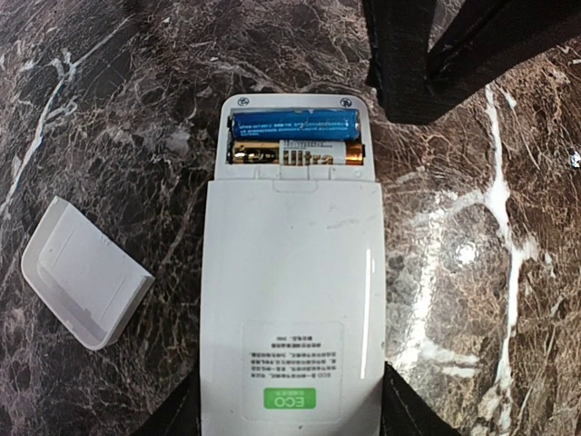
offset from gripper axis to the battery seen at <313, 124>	Right 0.3 inches / up 3.0 inches.
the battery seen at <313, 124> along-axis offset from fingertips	1.6 inches.
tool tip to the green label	0.6 inches.
